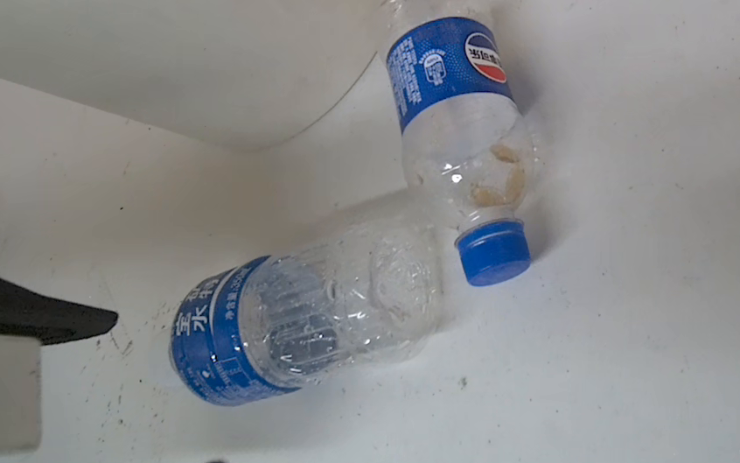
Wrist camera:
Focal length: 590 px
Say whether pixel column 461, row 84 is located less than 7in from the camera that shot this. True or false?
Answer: False
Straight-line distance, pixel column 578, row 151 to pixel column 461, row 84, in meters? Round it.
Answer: Around 0.07m
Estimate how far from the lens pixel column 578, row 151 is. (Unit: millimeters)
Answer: Around 270mm
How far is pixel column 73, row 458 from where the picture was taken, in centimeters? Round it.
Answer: Around 47cm
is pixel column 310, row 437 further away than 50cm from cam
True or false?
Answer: False
